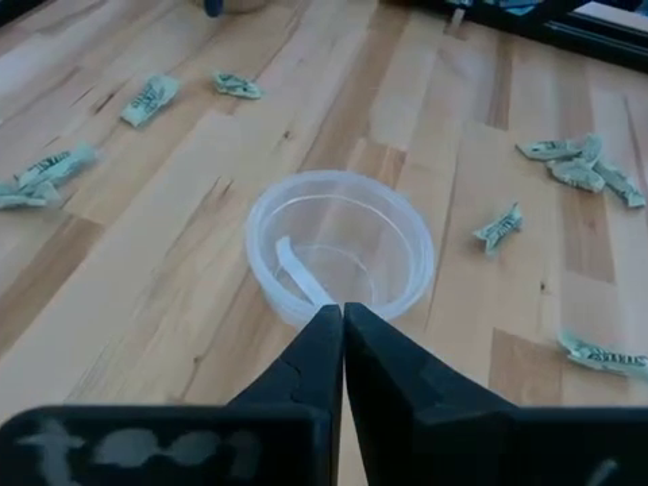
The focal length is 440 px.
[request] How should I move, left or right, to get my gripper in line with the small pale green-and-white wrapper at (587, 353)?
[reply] right
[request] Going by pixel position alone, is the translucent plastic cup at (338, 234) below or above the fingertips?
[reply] above
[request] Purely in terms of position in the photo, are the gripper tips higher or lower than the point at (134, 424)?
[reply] higher
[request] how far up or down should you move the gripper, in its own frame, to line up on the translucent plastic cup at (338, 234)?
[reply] down 4.0 centimetres
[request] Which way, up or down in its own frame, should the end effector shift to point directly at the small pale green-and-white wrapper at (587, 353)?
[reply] down
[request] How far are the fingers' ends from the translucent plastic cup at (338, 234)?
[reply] about 19.9 centimetres
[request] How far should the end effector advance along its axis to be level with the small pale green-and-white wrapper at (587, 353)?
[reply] about 13.9 centimetres
